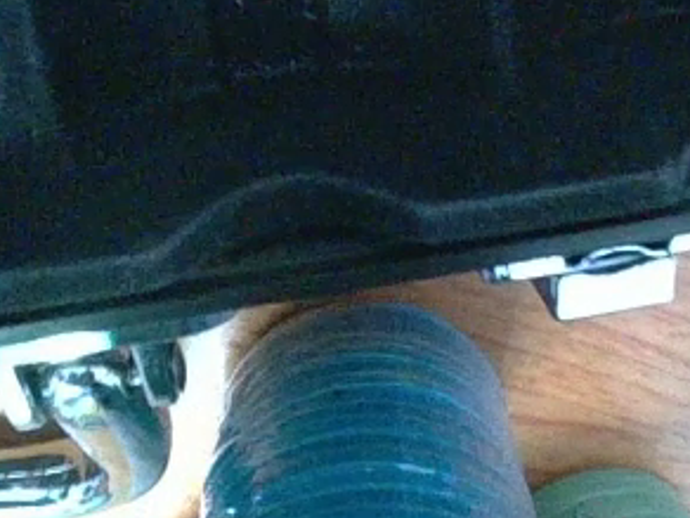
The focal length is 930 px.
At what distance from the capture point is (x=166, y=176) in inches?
3.45

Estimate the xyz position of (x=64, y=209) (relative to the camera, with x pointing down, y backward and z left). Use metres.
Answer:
(-0.005, -0.085, 0.025)

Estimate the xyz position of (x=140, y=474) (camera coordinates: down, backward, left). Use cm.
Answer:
(2.7, -11.9, 2.6)

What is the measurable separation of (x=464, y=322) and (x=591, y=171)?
0.050 metres

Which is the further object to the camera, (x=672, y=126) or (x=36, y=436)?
(x=36, y=436)

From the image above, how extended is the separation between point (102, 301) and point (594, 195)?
44 mm

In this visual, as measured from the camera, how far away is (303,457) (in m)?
0.094

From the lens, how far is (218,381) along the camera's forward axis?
0.128 m

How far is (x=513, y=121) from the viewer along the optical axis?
8.9cm

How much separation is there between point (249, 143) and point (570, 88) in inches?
1.28

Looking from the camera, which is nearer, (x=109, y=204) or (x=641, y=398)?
(x=109, y=204)

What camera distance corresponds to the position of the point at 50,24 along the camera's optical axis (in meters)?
0.091

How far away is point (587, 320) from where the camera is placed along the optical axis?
0.427 ft

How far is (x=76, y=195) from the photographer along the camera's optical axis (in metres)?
0.086

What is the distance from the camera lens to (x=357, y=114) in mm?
93

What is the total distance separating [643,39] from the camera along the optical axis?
3.86 inches

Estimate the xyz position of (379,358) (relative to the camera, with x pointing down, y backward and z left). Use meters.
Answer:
(0.011, -0.107, -0.004)

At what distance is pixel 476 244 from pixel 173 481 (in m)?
0.072

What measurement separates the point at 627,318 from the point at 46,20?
8.6 centimetres

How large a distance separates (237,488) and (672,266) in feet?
0.164
